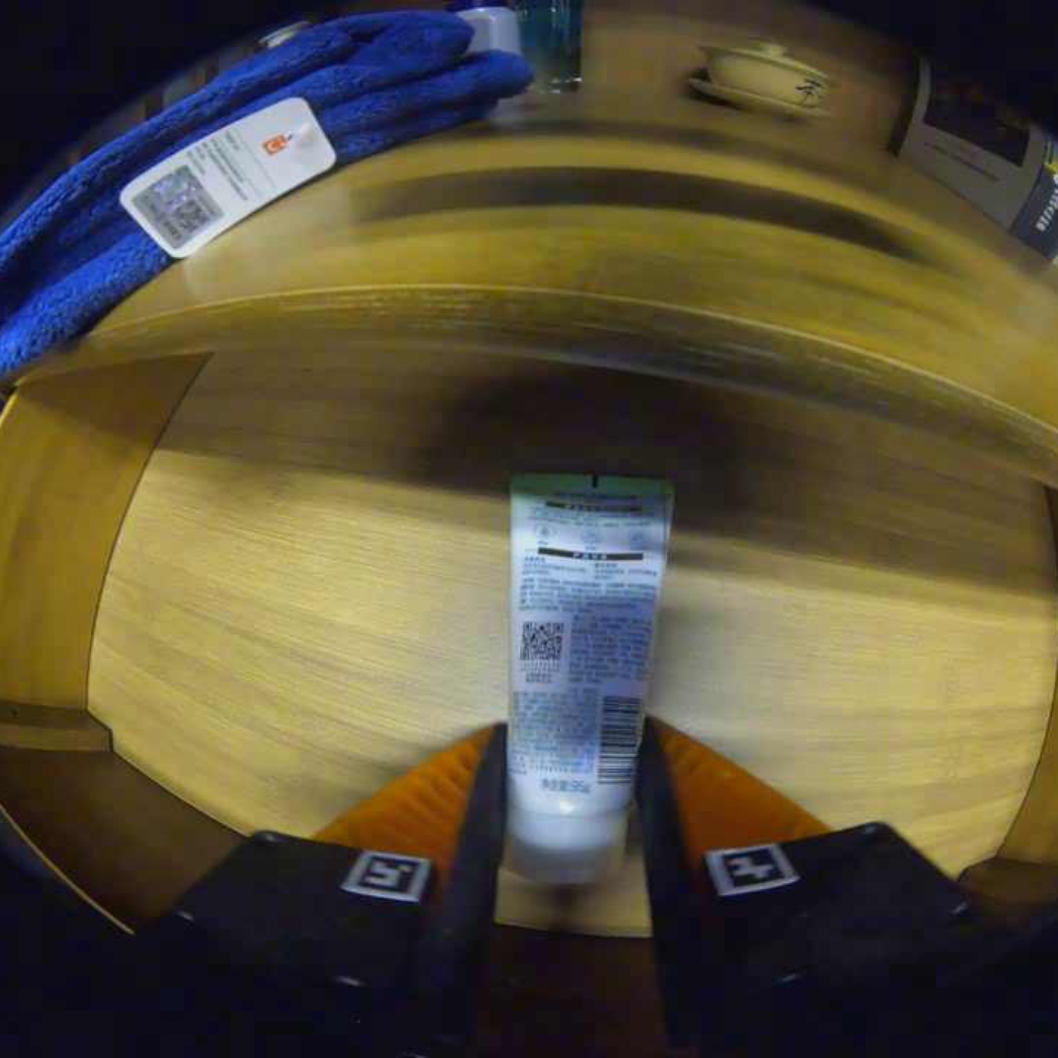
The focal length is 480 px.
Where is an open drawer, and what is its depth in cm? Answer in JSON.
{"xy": [268, 645], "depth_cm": 15.6}
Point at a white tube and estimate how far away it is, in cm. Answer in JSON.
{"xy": [584, 645], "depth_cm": 12.3}
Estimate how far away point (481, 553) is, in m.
0.166
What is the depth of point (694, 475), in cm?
17.3
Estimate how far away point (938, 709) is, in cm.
14.9
